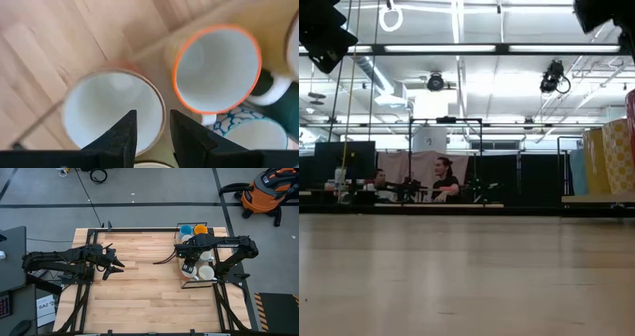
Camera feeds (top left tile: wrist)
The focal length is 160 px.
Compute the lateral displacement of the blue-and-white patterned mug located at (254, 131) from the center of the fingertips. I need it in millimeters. 116 mm to the right
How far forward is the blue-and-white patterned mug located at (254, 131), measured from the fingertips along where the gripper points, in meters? 0.054 m
